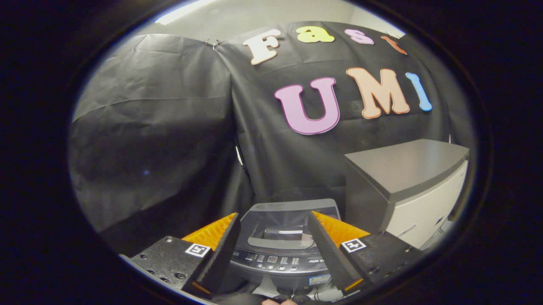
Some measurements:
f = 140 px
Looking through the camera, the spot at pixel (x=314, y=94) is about 34.0 cm away.
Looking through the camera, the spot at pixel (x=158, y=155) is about 27.2 cm away.
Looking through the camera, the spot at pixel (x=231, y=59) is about 33.4 cm away.
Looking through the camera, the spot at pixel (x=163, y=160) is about 29.1 cm away.
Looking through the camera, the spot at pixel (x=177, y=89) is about 30.0 cm away.
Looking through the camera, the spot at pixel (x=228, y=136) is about 44.7 cm away.
